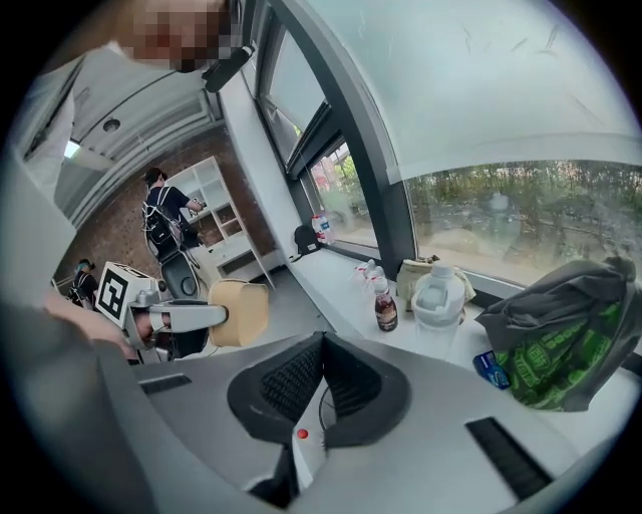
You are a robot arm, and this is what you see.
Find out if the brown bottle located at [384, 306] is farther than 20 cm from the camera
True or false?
true

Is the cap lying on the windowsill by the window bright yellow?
No, it's black.

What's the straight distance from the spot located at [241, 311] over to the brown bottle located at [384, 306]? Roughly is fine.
roughly 31 cm

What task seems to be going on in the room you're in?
Someone wearing a backpack-like rig seems to be reaching toward a shelf, perhaps to handle or place items.

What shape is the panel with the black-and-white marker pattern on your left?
It is roughly square and flat-faced.

